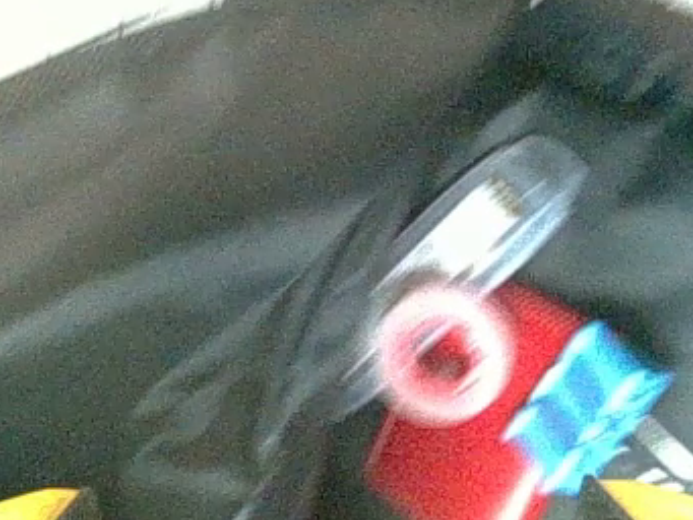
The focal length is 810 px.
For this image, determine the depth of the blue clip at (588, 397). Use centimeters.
Roughly 28.3 centimetres.
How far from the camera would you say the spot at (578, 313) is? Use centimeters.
Roughly 31.3 centimetres.
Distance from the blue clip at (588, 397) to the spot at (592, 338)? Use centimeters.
Roughly 2.1 centimetres.
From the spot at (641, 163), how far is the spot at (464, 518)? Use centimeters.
Roughly 15.2 centimetres.
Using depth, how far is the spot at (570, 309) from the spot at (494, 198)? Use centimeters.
Roughly 5.2 centimetres.
